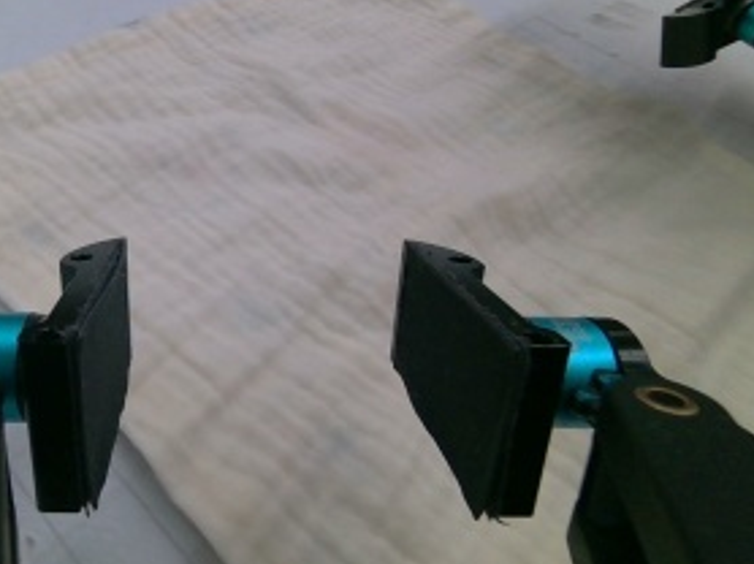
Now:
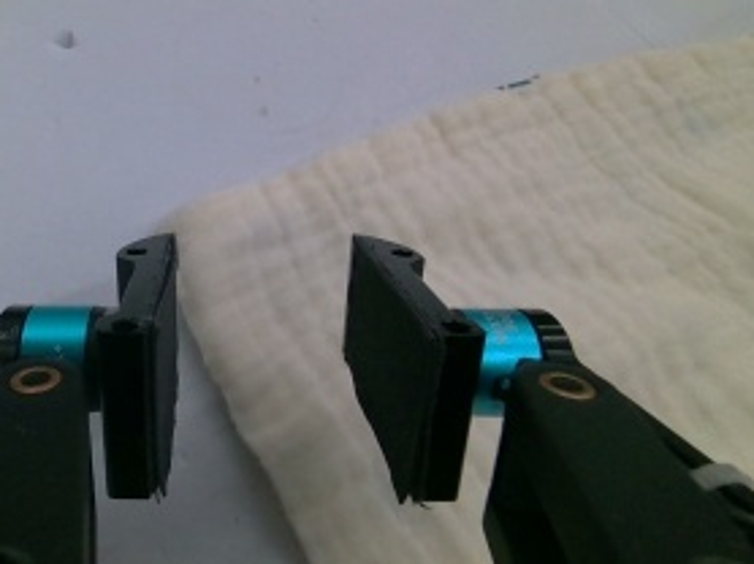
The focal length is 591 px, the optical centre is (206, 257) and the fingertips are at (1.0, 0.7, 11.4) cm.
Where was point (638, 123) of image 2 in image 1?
[214, 33]
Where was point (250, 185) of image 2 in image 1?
out of view
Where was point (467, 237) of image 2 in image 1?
[88, 107]
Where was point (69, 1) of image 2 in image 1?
out of view
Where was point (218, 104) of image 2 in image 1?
out of view
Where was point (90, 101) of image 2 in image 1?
out of view
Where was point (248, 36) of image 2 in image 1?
out of view
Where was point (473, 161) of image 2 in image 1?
[96, 69]
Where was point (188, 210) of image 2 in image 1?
out of view
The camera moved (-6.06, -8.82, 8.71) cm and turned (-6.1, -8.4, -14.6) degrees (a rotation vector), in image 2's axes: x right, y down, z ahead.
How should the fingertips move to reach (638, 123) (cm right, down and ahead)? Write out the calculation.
Same point in image 1: (214, 33)
Lens distortion: small
Corrected for the turn = (214, 33) rotated by (6.1, 8.4, 14.6) degrees = (372, -26)
Parallax in x = 372 − 638 = -266 px
Pixels from centre = 372 − 206 = 166 px
Depth = (focal length × move right − pixels from centre × move ahead) / parallax = (591 × (-6.06) − 166 × 8.71) / (-266) = (-3581.46 − 1445.86) / (-266) = -5027.32 / (-266) = 18.9 cm
Right of the camera ≈ 14.0 cm
Down from the camera ≈ -4.4 cm
Offset = (right, down, depth) − fingertips = (14.0, -4.4, 18.9) − (1.0, 0.7, 11.4) = (13.0, -5.1, 7.5) cm
Between the fingers? no
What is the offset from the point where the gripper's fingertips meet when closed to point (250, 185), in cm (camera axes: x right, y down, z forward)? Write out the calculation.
Same point in image 1: out of view, so can't triangulate
Depth by eye ≈ 14.8 cm
Right of the camera = (x − centre x) × depth / focal length = (250 − 206) × 14.8 / 591 = 1.1 cm
Down from the camera = (y − centre y) × depth / focal length = (185 − 257) × 14.8 / 591 = -1.8 cm
Offset = (right, down, depth) − fingertips = (1.1, -1.8, 14.8) − (1.0, 0.7, 11.4) = (0.1, -2.5, 3.4) cm
Between the fingers? no
